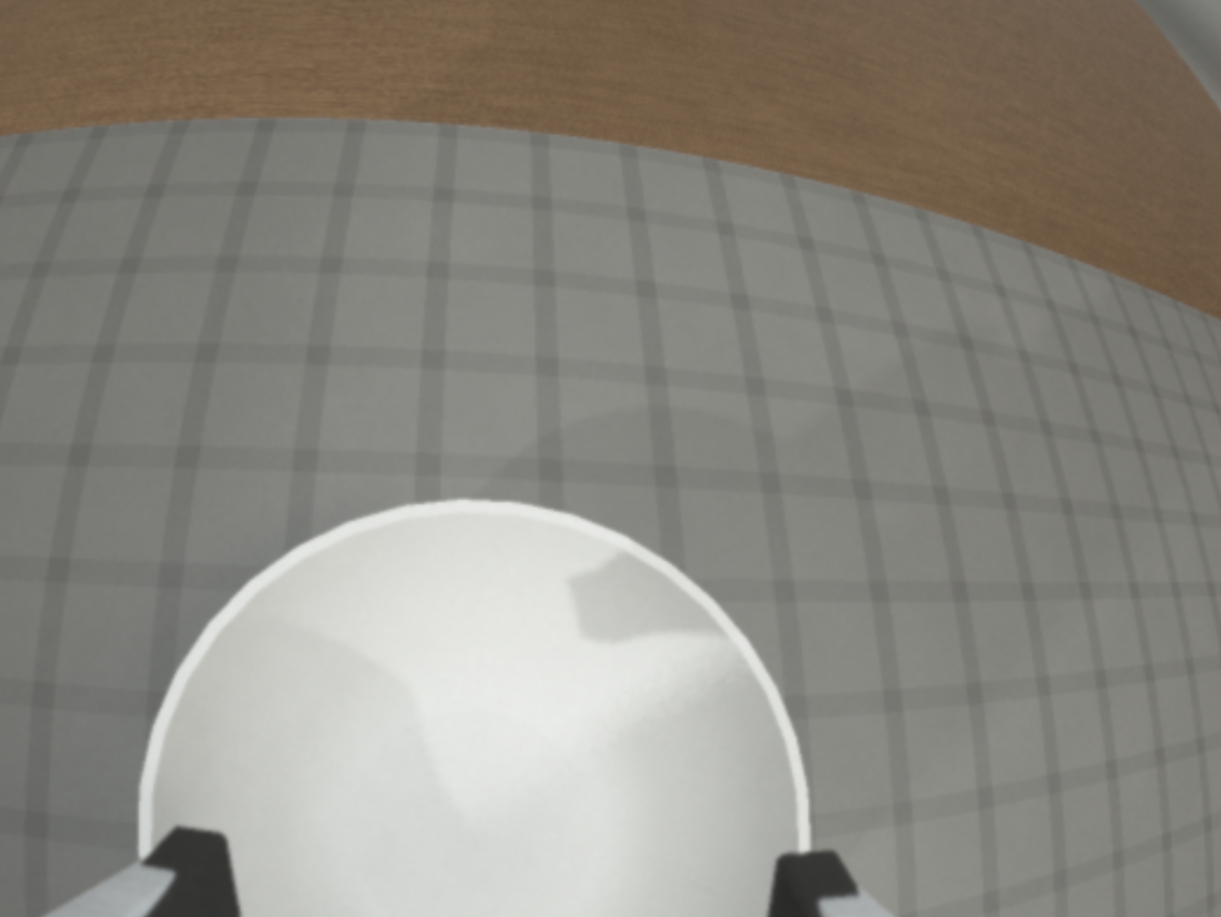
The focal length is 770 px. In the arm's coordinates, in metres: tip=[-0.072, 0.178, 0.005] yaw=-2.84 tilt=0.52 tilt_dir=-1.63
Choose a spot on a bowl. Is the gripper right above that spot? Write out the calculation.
Bowl: at (479, 814)
Going straight down, the gripper lands at: (459, 861)
Error right in the image ~ 0.005 m
Error up in the image ~ 0.013 m
Image right, in the arm's axes = (cos(yaw), sin(yaw)) = (cos(-2.84), sin(-2.84)) = (-0.955, -0.297)
Image up, in the arm's axes = (-sin(yaw), cos(yaw)) = (0.297, -0.955)
Move = error right * image right + error up * image up = 0.005 * (-0.955, -0.297) + 0.013 * (0.297, -0.955) = (-0.001, -0.014) m
Goal = tip + move = (-0.072, 0.178) + (-0.001, -0.014) = (-0.073, 0.164) m
Length of the move = sqrt((-0.001)**2 + (-0.014)**2) = 0.014 m
Lined up (within 0.02 m)? 0.014 < 0.02, so yes
